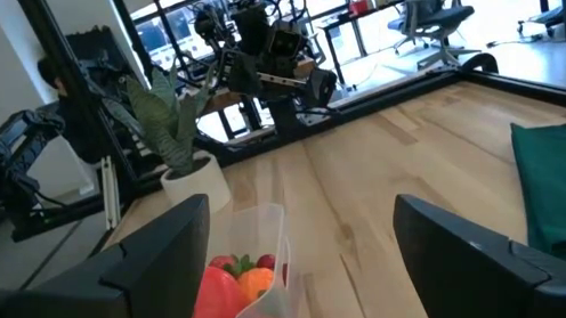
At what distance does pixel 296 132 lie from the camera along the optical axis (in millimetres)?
764

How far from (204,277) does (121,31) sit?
13.189ft

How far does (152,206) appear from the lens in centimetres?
71.2

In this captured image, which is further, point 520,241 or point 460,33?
point 460,33

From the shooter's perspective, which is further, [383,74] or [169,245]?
[383,74]

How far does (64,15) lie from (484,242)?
4.332 metres

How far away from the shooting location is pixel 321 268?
0.377 metres

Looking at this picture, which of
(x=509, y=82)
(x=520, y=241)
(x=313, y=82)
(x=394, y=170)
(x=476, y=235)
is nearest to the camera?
(x=476, y=235)

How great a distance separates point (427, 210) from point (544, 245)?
269 millimetres

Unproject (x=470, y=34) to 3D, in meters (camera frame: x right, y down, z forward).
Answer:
(1.861, -1.235, 3.662)

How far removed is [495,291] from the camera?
0.225ft

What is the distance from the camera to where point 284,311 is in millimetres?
296

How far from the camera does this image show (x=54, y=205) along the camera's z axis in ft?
2.685

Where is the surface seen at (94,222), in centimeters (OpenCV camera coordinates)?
(-38.3, 13.0, 75.0)

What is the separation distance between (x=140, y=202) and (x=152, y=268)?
74.3cm

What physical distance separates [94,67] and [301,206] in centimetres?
157.1

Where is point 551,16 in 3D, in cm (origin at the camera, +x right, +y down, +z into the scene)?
(245.8, -130.5, 336.9)

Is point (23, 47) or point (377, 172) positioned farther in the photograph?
point (23, 47)

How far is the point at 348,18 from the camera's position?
365.1 cm

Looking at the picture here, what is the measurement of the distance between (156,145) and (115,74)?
1.511m

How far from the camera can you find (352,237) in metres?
0.408

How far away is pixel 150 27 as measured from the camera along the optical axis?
156.40 inches

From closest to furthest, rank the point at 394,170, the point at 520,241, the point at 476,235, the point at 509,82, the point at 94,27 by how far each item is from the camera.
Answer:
the point at 476,235, the point at 520,241, the point at 394,170, the point at 509,82, the point at 94,27
